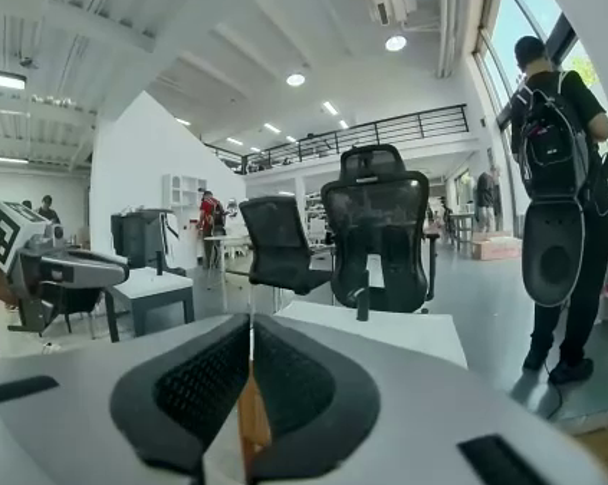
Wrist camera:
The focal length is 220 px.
From where this photo was taken, how far away is the surface at (322, 81) in feet? Reply in plain English.
Answer: I'd estimate 19.1 ft.
which is deeper the surface at (289, 104) or the surface at (154, 26)
Reply in plain English.
Answer: Farther: the surface at (289, 104)
I want to know how far the surface at (154, 26) is from the surface at (368, 46). [feet] Reply in plain English.
Answer: Best guess: 20.0 ft.
Judging by depth only, is the surface at (122, 172) nearer to the viewer than the surface at (372, 63)? Answer yes or no.
Answer: yes
